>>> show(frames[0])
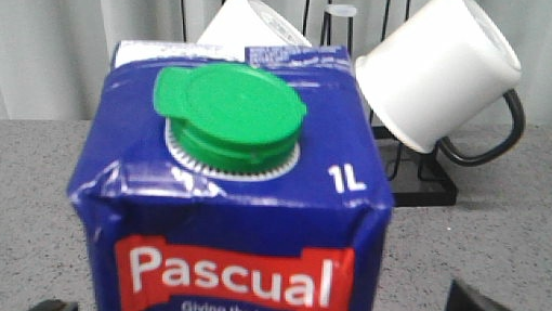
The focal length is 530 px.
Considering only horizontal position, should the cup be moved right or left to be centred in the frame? left
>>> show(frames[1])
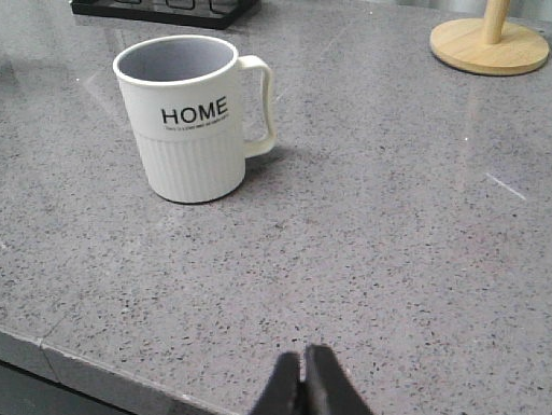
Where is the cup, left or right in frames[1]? left
